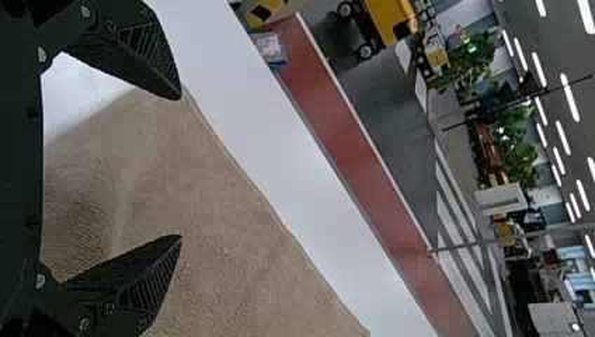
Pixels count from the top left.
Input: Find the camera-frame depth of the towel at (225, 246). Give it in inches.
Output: approx. 10.6 inches
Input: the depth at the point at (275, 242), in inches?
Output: approx. 12.7 inches
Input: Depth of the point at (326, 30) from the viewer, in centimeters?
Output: approx. 317.1 centimeters
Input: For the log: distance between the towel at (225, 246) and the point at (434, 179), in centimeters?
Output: approx. 505.3 centimeters
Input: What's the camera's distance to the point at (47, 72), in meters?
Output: approx. 0.202 meters
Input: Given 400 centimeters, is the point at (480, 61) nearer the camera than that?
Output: no
